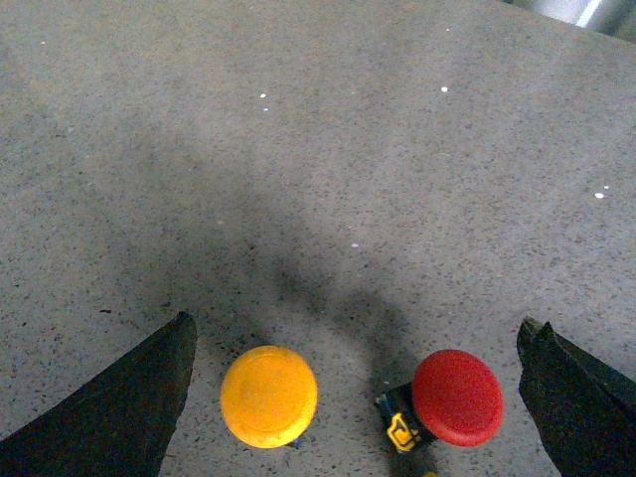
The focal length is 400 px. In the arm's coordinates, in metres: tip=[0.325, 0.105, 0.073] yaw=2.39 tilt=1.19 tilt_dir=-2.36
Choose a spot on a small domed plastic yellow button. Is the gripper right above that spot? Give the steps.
Small domed plastic yellow button: pixel (269, 397)
Where the gripper would land: (318, 400)
Error right in the picture ≈ -0.018 m
Error up in the picture ≈ 0.001 m
Picture right, in the arm's axes = (cos(yaw), sin(yaw)) = (cos(2.39), sin(2.39)) = (-0.731, 0.683)
Picture up, in the arm's axes = (-sin(yaw), cos(yaw)) = (-0.683, -0.731)
Move = error right × picture right + error up × picture up = -0.018 × (-0.731, 0.683) + 0.001 × (-0.683, -0.731) = (0.012, -0.013) m
Goal = tip + move = (0.325, 0.105) + (0.012, -0.013) = (0.337, 0.092) m
Length of the move = √(0.012² + (-0.013)²) = 0.018 m
Lined up (within 0.02 m)? 0.018 < 0.02, so yes
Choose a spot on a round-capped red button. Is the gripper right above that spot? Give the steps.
Round-capped red button: pixel (457, 397)
Where the gripper would land: (318, 400)
Error right in the picture ≈ 0.055 m
Error up in the picture ≈ 0.004 m
Picture right, in the arm's axes = (cos(yaw), sin(yaw)) = (cos(2.39), sin(2.39)) = (-0.731, 0.683)
Picture up, in the arm's axes = (-sin(yaw), cos(yaw)) = (-0.683, -0.731)
Move = error right × picture right + error up × picture up = 0.055 × (-0.731, 0.683) + 0.004 × (-0.683, -0.731) = (-0.043, 0.035) m
Goal = tip + move = (0.325, 0.105) + (-0.043, 0.035) = (0.282, 0.140) m
Length of the move = √((-0.043)² + 0.035²) = 0.055 m
Lined up (within 0.02 m)? 0.055 ≥ 0.02, so no
